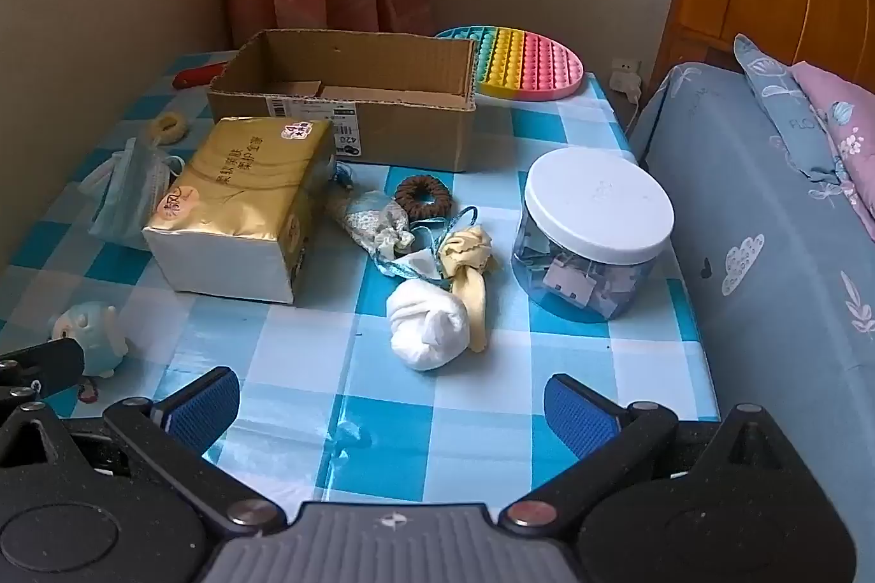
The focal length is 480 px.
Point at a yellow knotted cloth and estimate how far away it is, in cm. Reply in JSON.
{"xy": [466, 260], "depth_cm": 29.2}
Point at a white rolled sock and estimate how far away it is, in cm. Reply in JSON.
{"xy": [427, 326], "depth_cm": 25.1}
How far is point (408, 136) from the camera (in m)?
0.37
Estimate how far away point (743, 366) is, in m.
0.59
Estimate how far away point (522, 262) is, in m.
0.31
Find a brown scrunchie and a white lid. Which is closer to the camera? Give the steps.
Brown scrunchie: pixel (421, 197), depth ≈ 37.2 cm
White lid: pixel (594, 236), depth ≈ 24.9 cm
Compare the depths: 24.9 < 37.2
Answer: white lid
